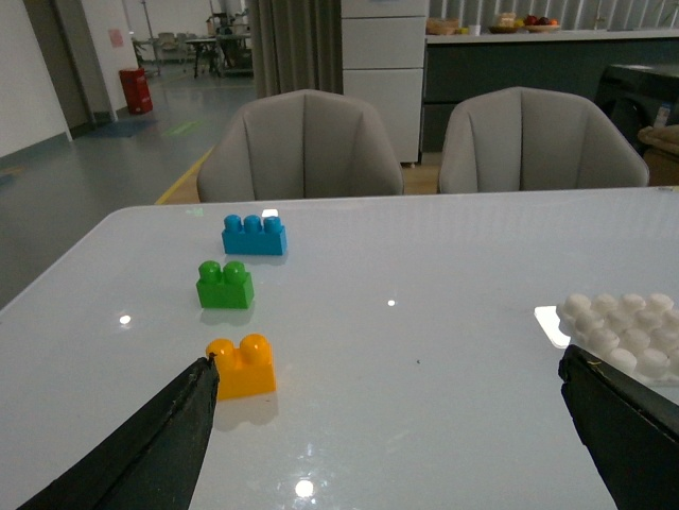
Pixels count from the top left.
<question>From the camera's point of view, how much farther is the spot at [498, 125] than the spot at [657, 417]?
A) 3331 mm B) 953 mm C) 1446 mm D) 2195 mm</question>
<answer>B) 953 mm</answer>
<question>Based on this photo, what's the distance between the spot at [361, 462] and the spot at [657, 417]?
A) 553 mm B) 319 mm</question>
<answer>B) 319 mm</answer>
<question>Tell me how far into the scene the spot at [440, 187] sits, measured from the camera.
A) 961 mm B) 472 mm</question>
<answer>A) 961 mm</answer>
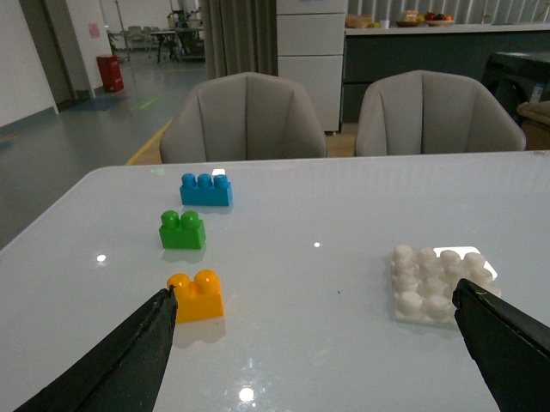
<question>From the camera's point of view, how much farther is the spot at [235, 283] than the spot at [176, 353]?
A) 98 mm B) 215 mm</question>
<answer>A) 98 mm</answer>
<question>Based on this photo, what's the distance between the spot at [271, 88] and the spot at [386, 242]?
A) 664 mm B) 1368 mm</question>
<answer>A) 664 mm</answer>
<question>Tell me how far into the scene the spot at [271, 88] sits, measured from the camera.
A) 1034 mm B) 1697 mm C) 2784 mm D) 4567 mm</question>
<answer>A) 1034 mm</answer>
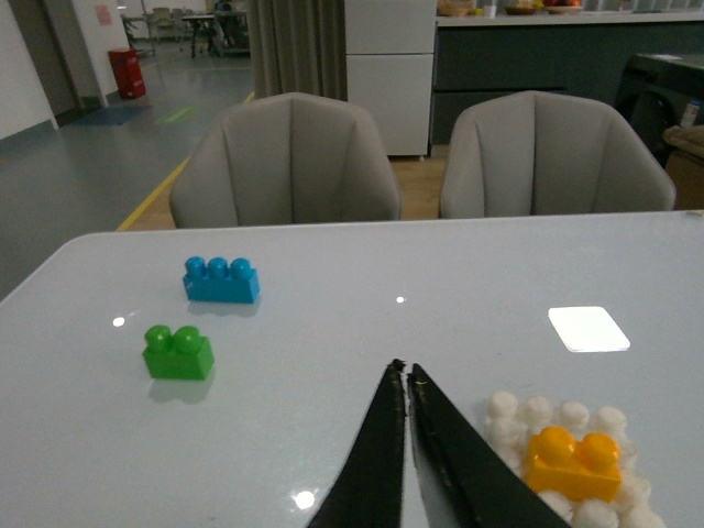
<question>From the camera's point of view, how much farther is the spot at [169, 419] than the spot at [558, 462]?
A) 444 mm B) 223 mm C) 112 mm</question>
<answer>C) 112 mm</answer>
<question>Based on this photo, what's the distance between the spot at [494, 338] and the spot at [609, 306]?
A) 23 mm B) 181 mm C) 90 mm D) 45 mm</question>
<answer>B) 181 mm</answer>
<question>Tell me how far into the scene the spot at [609, 306] sits, measured from the camera.
A) 350 mm B) 210 mm C) 585 mm</question>
<answer>C) 585 mm</answer>
